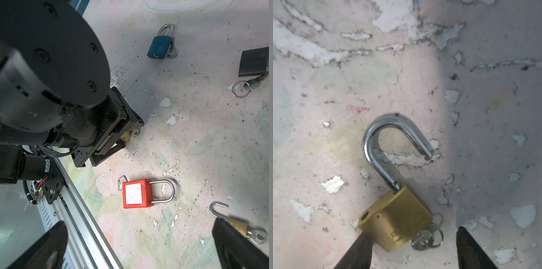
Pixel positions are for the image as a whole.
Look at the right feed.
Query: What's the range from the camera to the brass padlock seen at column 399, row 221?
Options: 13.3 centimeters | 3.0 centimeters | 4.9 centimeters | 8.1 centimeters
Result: 8.1 centimeters
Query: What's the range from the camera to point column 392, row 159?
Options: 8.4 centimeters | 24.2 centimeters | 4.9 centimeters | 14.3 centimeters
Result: 8.4 centimeters
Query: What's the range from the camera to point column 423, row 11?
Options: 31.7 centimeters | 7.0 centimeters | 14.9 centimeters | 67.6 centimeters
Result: 7.0 centimeters
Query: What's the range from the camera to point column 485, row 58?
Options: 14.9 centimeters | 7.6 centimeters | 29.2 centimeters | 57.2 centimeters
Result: 7.6 centimeters
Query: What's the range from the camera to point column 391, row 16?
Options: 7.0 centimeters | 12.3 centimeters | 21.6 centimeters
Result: 7.0 centimeters
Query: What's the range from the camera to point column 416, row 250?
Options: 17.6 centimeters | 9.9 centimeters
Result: 9.9 centimeters
